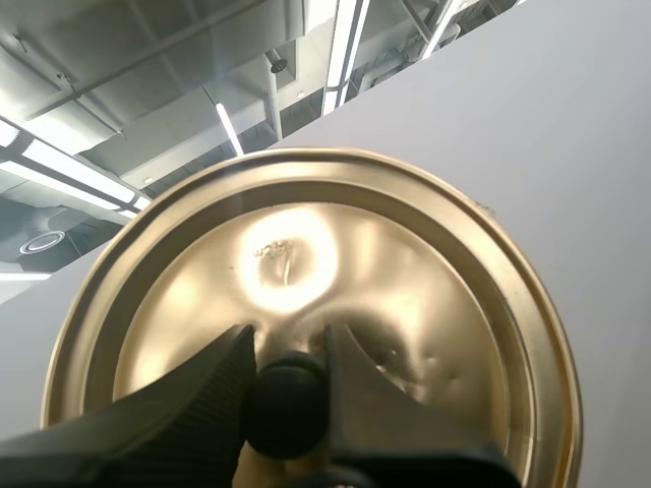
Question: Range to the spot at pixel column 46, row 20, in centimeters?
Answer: 124cm.

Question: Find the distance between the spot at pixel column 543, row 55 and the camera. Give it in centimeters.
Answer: 49cm.

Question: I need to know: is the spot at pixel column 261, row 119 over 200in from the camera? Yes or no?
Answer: No.

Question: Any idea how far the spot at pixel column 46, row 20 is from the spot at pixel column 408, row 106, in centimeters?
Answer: 136cm.

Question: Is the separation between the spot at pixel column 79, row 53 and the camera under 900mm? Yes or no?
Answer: No.

